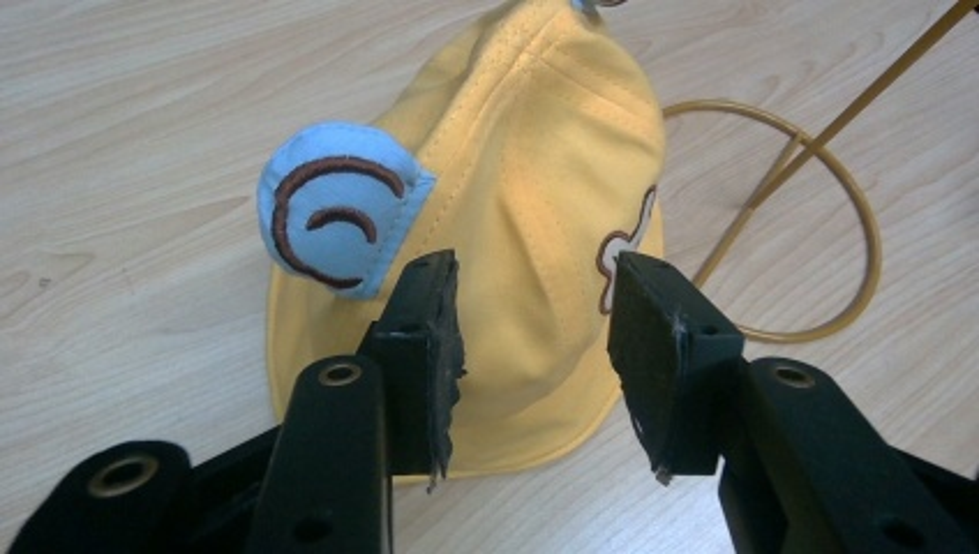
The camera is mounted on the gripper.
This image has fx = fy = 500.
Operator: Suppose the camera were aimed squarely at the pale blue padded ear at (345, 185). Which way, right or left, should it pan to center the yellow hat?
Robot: right
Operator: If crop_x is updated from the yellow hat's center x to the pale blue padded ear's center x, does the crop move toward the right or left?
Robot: left
